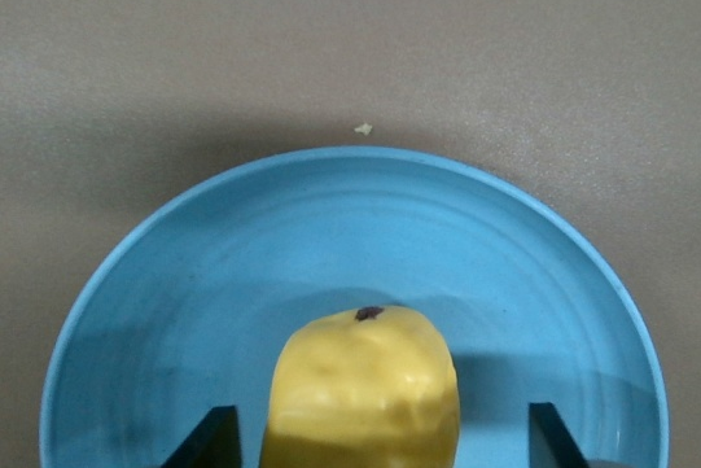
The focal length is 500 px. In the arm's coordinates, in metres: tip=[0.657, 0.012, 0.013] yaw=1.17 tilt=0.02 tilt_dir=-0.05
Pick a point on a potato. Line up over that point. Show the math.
Potato: pixel (360, 427)
Spot straight below the gripper: (384, 416)
Error right in the picture ≈ -0.003 m
Error up in the picture ≈ 0.016 m, after correcting for the viewing angle (in raw pixels, the point is below the landing spot)
Picture right, in the arm's axes = (cos(yaw), sin(yaw)) = (cos(1.17), sin(1.17)) = (0.390, 0.921)
Picture up, in the arm's axes = (-sin(yaw), cos(yaw)) = (-0.921, 0.390)
Move = error right × picture right + error up × picture up = -0.003 × (0.390, 0.921) + 0.016 × (-0.921, 0.390) = (-0.016, 0.003) m
New position = tip + move = (0.657, 0.012) + (-0.016, 0.003) = (0.641, 0.015) m
Length of the move = √((-0.016)² + 0.003²) = 0.016 m
Lined up before moving (within 0.02 m)? 0.016 < 0.02, so yes
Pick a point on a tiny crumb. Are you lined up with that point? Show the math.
Tiny crumb: pixel (364, 128)
Spot straight below the gripper: (384, 416)
Error right in the picture ≈ -0.005 m
Error up in the picture ≈ 0.094 m
Picture right, in the arm's axes = (cos(yaw), sin(yaw)) = (cos(1.17), sin(1.17)) = (0.390, 0.921)
Picture up, in the arm's axes = (-sin(yaw), cos(yaw)) = (-0.921, 0.390)
Move = error right × picture right + error up × picture up = -0.005 × (0.390, 0.921) + 0.094 × (-0.921, 0.390) = (-0.089, 0.032) m
New position = tip + move = (0.657, 0.012) + (-0.089, 0.032) = (0.568, 0.044) m
Length of the move = √((-0.089)² + 0.032²) = 0.095 m
Lined up (within 0.02 m)? 0.095 ≥ 0.02, so no
